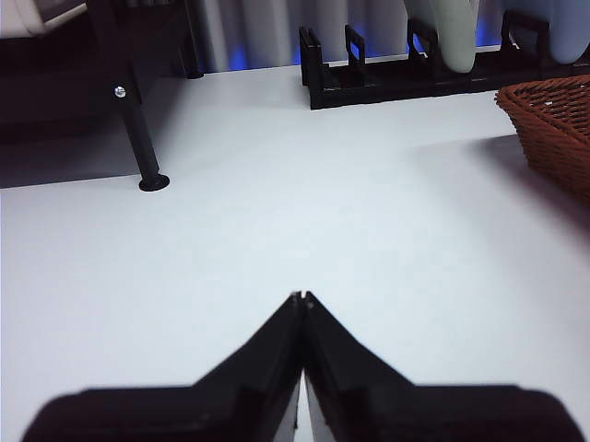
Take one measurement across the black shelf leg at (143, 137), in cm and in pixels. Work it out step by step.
Real size: about 8.0 cm
Edges: (135, 103), (156, 189)
Size in the image = sqrt((156 - 135)^2 + (189 - 103)^2) = 89 px
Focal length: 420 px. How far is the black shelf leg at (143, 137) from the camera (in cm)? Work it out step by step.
Depth = focal length * real size / size in the image = 420 * 8.0 / 89 = 37.8 cm
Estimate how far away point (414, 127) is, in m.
0.477
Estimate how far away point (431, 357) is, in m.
0.229
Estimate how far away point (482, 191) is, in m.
0.360
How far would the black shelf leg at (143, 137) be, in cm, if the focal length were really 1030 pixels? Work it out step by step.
Depth = focal length * real size / size in the image = 1030 * 8.0 / 89 = 92.6 cm
